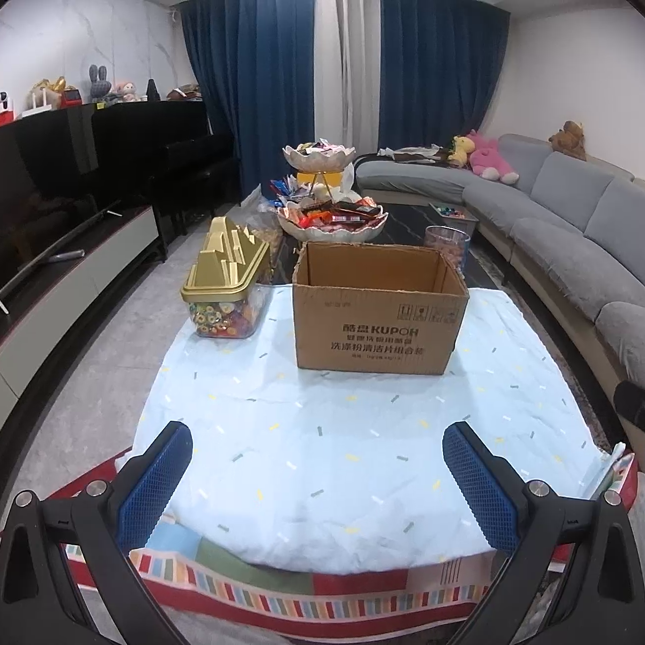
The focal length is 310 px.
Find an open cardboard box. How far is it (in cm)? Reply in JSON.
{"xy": [378, 317], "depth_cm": 39.4}
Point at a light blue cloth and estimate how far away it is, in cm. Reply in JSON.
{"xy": [346, 446], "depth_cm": 37.2}
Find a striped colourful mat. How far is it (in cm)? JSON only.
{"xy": [311, 596], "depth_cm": 28.2}
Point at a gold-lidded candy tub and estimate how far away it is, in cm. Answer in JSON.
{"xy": [224, 288], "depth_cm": 47.4}
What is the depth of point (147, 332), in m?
1.23
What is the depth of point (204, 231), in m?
2.14
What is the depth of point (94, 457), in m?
0.76
